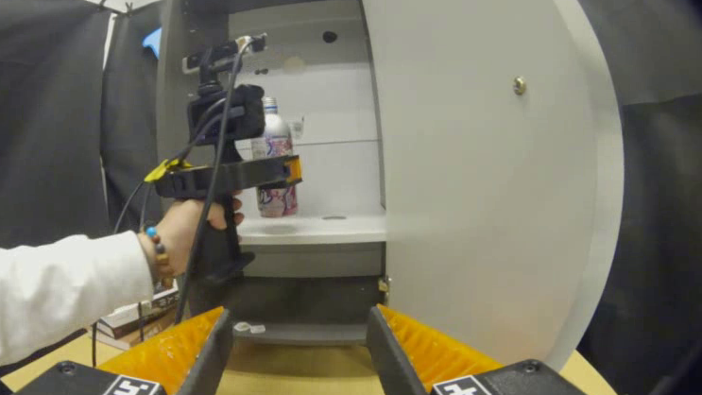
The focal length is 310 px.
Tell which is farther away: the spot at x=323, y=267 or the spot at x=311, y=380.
spot at x=323, y=267

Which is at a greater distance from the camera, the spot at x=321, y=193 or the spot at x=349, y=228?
spot at x=321, y=193

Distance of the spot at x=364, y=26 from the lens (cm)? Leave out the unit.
60.7

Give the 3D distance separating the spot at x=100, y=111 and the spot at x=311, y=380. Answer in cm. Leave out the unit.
121.3

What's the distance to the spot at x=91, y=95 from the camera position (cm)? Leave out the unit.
74.2

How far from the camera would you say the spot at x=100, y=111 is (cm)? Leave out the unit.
81.7

